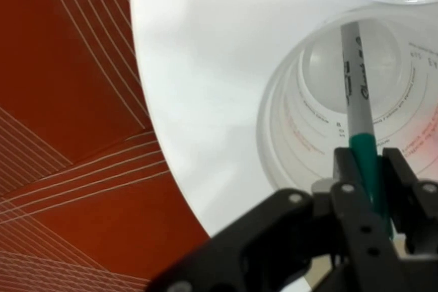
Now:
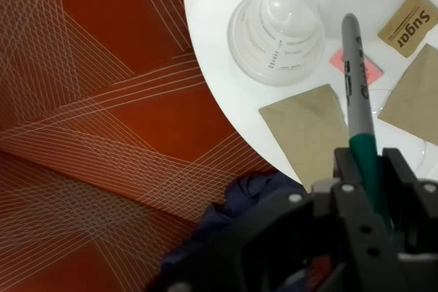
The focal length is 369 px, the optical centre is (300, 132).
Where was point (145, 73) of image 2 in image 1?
[88, 162]
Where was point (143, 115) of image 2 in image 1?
[85, 220]
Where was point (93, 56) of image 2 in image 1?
[12, 142]
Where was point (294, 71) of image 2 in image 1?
hidden
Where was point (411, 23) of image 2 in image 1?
out of view
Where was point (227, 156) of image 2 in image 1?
hidden
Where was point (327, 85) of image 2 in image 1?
hidden
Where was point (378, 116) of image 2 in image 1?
out of view
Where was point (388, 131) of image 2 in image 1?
out of view
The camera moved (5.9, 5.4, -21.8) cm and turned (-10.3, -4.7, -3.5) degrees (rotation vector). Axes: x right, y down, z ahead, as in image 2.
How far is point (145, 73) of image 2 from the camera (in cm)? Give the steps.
Same point in image 1: (88, 162)
Lens distortion: small
With the camera's turn undone = (88, 162) rotated by (10.3, 4.7, 3.5) degrees = (126, 84)
Disparity in x = 126 - 145 = -19 px
Pixels from centre = 126 - 300 = -174 px
Depth = (focal length * move right - pixels from centre * move ahead) / disparity = (369 * 5.9 - (-174) * (-21.8)) / (-19) = (2177.1 - 3793.2) / (-19) = -1616.1 / (-19) = 85.1 cm
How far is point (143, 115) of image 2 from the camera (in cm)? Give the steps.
Same point in image 1: (85, 220)
Lens distortion: small
With the camera's turn undone = (85, 220) rotated by (10.3, 4.7, 3.5) degrees = (125, 138)
Disparity in y = 138 - 115 = 23 px
Pixels from centre = 138 - 132 = 6 px
Depth = (focal length * move down - pixels from centre * move ahead) / disparity = (369 * 5.4 - 6 * (-21.8)) / 23 = (1992.6 - (-130.8)) / 23 = 2123.4 / 23 = 92.3 cm
